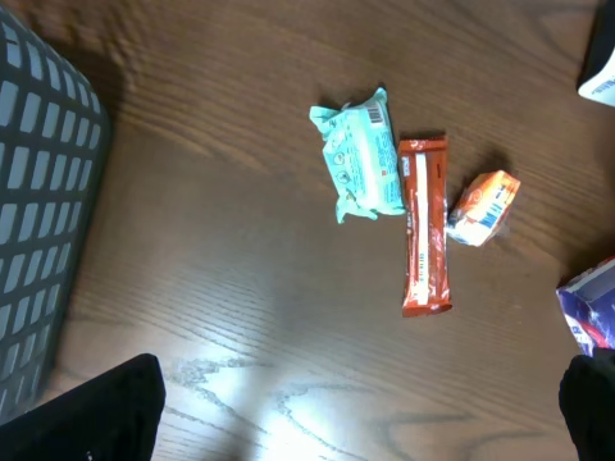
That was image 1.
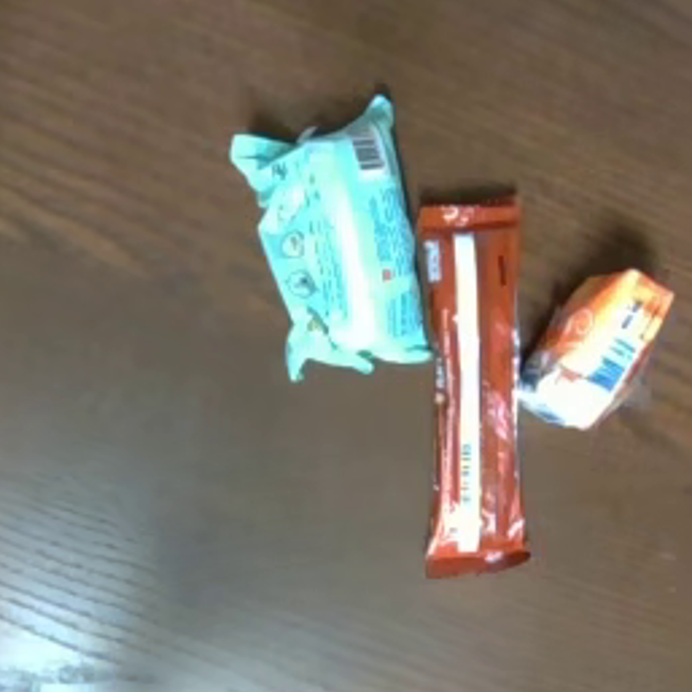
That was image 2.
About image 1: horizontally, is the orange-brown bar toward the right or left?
right
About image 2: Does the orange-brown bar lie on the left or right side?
right
